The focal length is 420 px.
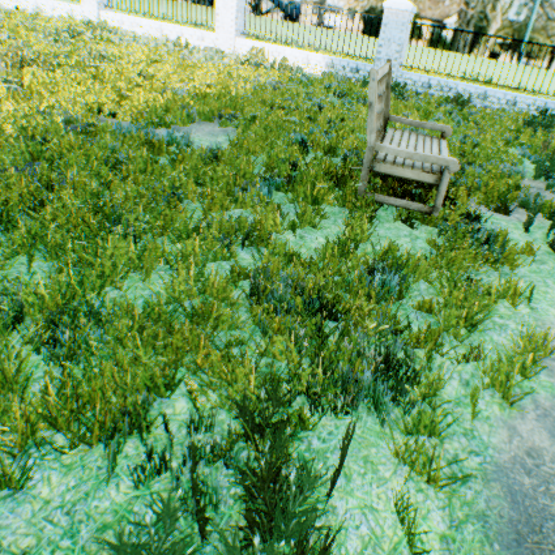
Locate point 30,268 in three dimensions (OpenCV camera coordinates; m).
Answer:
(-1.61, -0.09, 3.04)

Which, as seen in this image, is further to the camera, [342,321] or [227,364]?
[342,321]

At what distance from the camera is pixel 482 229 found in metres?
3.92

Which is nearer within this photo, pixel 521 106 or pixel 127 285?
pixel 127 285

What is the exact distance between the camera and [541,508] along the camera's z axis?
6.16 ft

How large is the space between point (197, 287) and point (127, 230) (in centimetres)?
79

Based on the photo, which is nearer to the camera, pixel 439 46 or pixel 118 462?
pixel 118 462

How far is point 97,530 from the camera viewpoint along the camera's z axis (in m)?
1.78

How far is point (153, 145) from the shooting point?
510cm

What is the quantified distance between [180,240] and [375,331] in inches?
68.4

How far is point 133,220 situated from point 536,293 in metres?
3.36

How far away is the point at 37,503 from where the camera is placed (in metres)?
1.85

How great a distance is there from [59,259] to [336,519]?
2378mm

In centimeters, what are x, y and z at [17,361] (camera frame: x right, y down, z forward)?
(-131, 41, 242)

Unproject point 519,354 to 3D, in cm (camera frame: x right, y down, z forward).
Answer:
(151, 48, 249)

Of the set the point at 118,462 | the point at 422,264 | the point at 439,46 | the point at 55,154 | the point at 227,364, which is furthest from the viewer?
the point at 439,46

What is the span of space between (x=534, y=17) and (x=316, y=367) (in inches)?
2682

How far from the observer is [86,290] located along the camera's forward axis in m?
2.81

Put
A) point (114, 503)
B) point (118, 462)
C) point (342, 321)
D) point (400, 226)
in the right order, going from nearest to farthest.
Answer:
point (114, 503), point (118, 462), point (342, 321), point (400, 226)

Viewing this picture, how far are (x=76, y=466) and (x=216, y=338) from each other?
3.00 feet

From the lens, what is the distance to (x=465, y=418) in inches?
88.8

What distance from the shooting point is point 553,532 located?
1800 millimetres

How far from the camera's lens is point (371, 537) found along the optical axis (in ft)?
5.81
